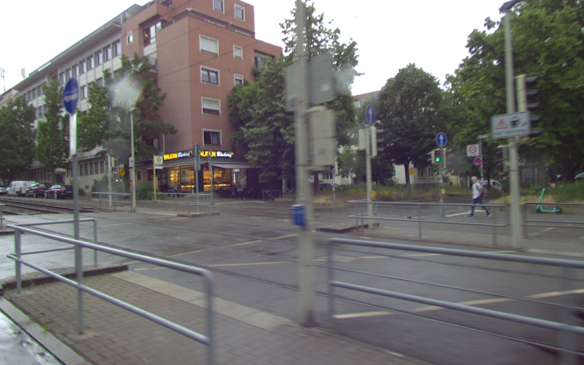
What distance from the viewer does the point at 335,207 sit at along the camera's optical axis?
26439 mm

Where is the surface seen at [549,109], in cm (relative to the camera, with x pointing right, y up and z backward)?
(1315, 360, -2129)

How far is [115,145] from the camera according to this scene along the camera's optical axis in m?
35.5

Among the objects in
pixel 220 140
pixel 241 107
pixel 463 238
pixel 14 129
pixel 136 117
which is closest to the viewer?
pixel 463 238

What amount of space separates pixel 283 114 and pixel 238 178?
15.0 metres

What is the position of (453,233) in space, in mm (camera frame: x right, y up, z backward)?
(4414, -1357, -11351)

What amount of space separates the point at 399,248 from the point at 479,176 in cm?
1030

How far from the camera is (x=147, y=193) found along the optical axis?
32913mm

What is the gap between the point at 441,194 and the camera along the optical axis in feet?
58.8

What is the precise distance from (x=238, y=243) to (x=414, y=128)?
32269mm

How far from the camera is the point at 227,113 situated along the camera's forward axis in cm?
3847

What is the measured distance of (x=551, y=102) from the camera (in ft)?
73.8

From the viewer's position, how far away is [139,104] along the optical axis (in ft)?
116

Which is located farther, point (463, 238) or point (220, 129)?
point (220, 129)

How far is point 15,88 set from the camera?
213 ft

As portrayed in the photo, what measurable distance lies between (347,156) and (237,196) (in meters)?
17.8

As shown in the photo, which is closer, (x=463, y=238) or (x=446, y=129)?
(x=463, y=238)

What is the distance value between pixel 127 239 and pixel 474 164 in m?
17.7

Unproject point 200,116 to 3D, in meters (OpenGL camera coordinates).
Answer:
(-8.20, 5.77, -36.06)

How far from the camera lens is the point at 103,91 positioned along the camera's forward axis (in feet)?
115

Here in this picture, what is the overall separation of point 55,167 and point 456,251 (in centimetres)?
5126

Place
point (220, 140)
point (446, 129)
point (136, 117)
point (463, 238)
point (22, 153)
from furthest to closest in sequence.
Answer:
point (22, 153), point (446, 129), point (220, 140), point (136, 117), point (463, 238)

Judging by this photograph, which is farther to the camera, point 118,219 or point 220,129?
point 220,129
